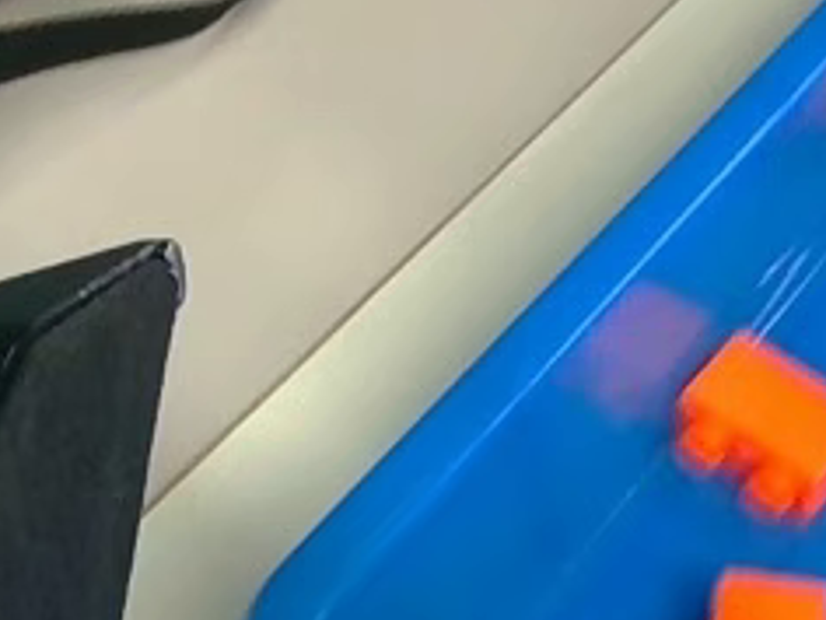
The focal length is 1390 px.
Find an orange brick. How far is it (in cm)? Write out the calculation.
Position in the image: (764, 418)
Edge pixels: (739, 477), (808, 367)
Size in pixels = √((808 − 739)² + (477 − 367)²) = 130 px
Real size ≈ 2.3 cm
Depth = focal length × real size / size in pixels = 1390 × 2.3 / 130 = 24.6 cm
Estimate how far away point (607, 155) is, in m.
0.296
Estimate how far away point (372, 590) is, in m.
0.181
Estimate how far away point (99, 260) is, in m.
0.091
